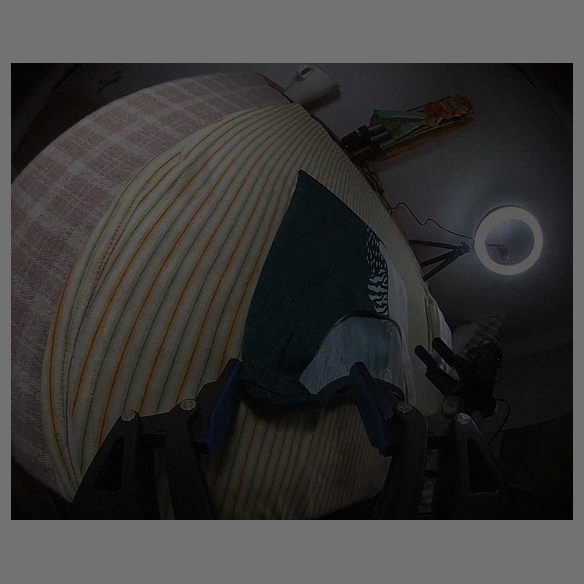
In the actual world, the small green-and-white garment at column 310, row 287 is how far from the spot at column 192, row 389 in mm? 113
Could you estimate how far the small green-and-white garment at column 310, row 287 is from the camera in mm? 171
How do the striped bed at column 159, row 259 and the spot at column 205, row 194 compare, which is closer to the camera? striped bed at column 159, row 259
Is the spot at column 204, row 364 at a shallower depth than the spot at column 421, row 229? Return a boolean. true
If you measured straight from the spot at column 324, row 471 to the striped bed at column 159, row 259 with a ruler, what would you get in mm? 206
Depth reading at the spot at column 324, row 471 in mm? 150
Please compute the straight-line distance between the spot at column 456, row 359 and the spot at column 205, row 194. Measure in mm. 361
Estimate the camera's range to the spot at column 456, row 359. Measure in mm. 247
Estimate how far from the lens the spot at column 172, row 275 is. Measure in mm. 104
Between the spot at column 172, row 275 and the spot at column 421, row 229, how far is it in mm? 679
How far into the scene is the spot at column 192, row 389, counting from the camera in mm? 99
